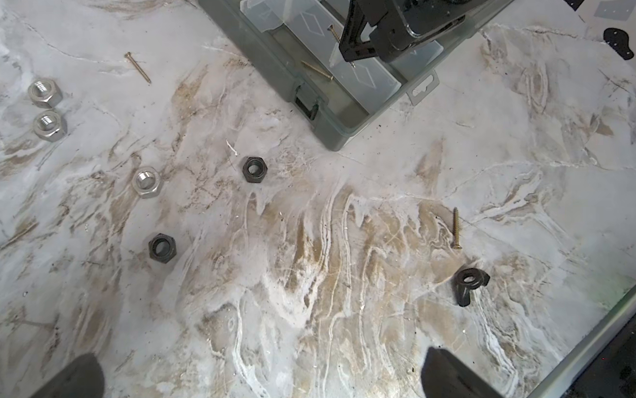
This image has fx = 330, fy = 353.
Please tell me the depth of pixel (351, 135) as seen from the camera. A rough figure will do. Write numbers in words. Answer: twelve inches
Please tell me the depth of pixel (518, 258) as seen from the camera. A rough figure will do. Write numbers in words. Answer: fourteen inches
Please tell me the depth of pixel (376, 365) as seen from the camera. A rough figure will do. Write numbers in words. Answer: eleven inches
